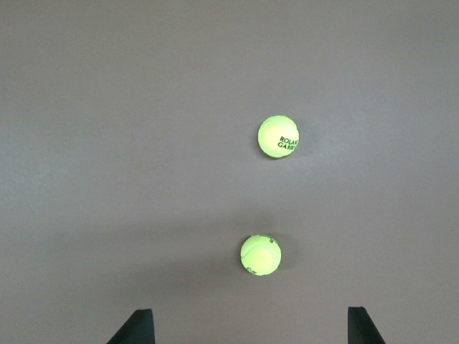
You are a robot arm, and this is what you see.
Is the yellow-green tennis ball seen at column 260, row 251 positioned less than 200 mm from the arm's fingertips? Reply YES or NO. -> NO
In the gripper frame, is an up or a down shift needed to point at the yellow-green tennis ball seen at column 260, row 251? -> down
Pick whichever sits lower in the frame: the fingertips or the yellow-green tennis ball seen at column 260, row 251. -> the fingertips
